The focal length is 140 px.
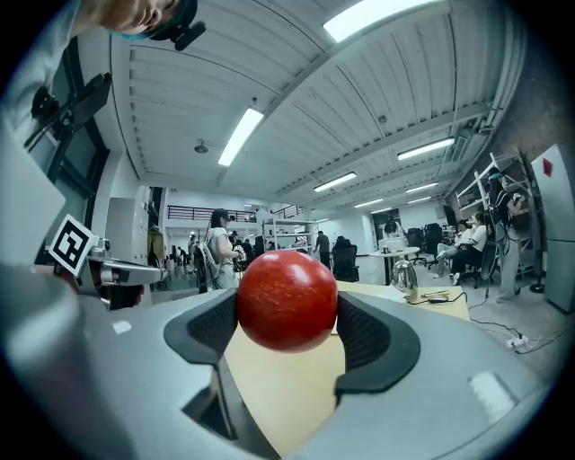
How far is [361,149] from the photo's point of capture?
2.343 meters

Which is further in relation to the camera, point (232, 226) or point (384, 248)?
point (232, 226)

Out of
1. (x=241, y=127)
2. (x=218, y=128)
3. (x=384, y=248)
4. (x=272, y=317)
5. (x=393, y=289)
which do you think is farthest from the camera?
(x=384, y=248)

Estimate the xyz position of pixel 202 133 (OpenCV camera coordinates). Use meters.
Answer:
(-1.316, -1.442, 1.671)

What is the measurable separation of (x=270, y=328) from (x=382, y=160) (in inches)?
154.45

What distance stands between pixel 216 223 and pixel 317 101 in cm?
201.0

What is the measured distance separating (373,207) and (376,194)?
551 mm

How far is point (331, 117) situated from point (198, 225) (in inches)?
272.82

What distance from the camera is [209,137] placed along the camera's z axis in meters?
1.779

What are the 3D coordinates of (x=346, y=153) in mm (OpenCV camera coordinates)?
(1246, -1531, 2525)

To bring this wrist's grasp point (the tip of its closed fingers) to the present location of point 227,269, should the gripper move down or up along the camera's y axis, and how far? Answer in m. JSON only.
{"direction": "down", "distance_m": 0.416}

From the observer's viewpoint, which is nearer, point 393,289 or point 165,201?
point 393,289

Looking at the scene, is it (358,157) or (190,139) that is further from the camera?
(358,157)

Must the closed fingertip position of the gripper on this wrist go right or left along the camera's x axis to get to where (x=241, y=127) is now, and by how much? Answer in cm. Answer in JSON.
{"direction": "left", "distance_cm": 53.1}

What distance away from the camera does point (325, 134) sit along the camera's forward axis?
201.1 centimetres

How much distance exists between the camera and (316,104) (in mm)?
1439

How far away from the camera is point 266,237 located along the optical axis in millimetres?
4058

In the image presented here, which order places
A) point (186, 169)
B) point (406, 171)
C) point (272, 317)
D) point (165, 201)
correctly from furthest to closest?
1. point (165, 201)
2. point (406, 171)
3. point (186, 169)
4. point (272, 317)

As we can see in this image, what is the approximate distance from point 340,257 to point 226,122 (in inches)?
116.68

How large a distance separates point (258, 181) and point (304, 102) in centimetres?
240.5

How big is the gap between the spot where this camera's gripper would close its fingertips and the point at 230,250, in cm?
140.3

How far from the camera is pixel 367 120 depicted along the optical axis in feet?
5.409

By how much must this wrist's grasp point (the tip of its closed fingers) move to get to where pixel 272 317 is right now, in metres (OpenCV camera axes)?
(-0.001, 0.000, -0.037)

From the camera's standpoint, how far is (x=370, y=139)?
207.5cm

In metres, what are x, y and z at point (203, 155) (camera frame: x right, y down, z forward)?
(-1.600, -1.342, 2.191)

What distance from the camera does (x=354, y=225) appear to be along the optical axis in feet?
16.828

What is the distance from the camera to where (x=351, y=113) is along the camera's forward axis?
155.1 centimetres
